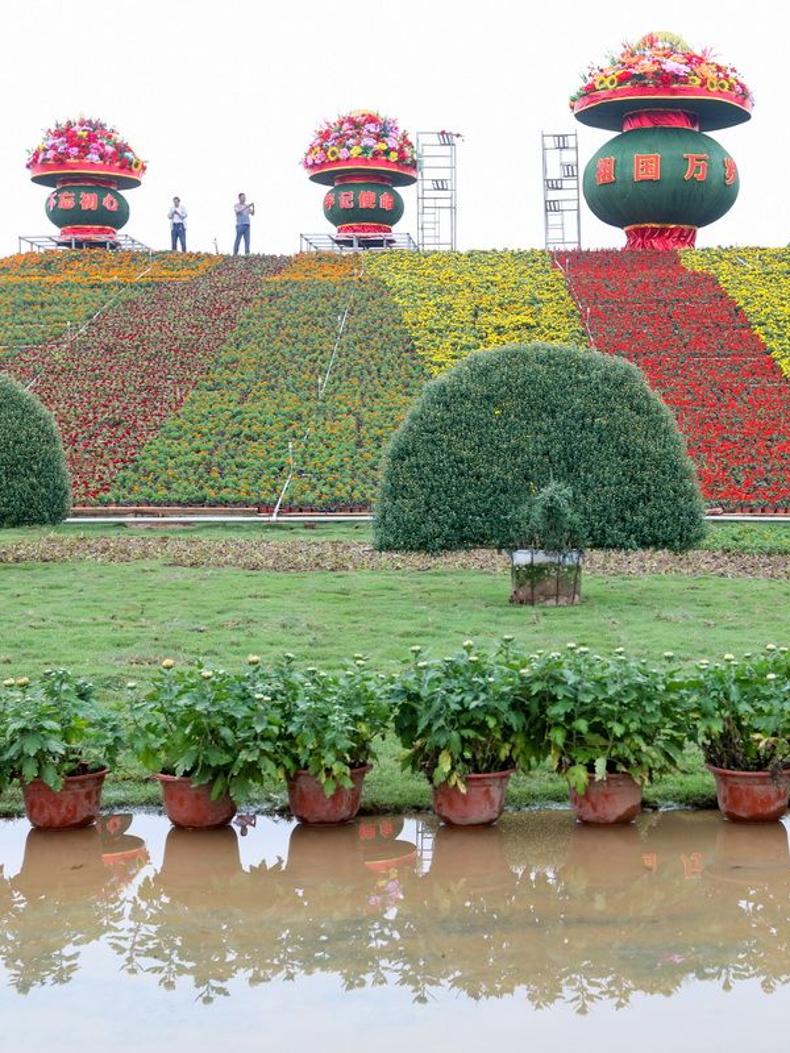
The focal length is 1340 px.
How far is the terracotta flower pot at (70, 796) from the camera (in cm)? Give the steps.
Edge pixels: (24, 807), (101, 796)
Real span ≈ 32.2 cm
Apparent span = √((101 − 24)² + (807 − 796)²) = 78 px
Distance from the camera = focal length × real span ÷ apparent span = 1340 × 32.2 ÷ 78 = 553.2 cm
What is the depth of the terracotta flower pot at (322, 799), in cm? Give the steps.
Edge pixels: (287, 795), (362, 795)
Real span ≈ 31.3 cm
Apparent span = 362 − 287 = 75 px
Distance from the camera = focal length × real span ÷ apparent span = 1340 × 31.3 ÷ 75 = 559.2 cm
